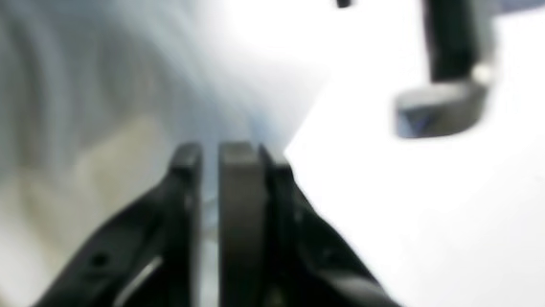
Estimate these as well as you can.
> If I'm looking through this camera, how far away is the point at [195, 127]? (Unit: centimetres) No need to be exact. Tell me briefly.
Maybe 21 cm.
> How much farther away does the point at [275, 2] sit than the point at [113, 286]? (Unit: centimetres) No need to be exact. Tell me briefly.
Looks like 19 cm.
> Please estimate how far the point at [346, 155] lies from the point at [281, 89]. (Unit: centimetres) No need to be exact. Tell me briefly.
roughly 4 cm
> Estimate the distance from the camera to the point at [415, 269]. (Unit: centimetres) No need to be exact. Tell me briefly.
It's roughly 25 cm from the lens.
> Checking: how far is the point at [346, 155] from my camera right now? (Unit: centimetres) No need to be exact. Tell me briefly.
25 cm from the camera.
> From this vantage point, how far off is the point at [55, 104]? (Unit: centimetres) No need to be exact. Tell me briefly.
Approximately 18 cm.
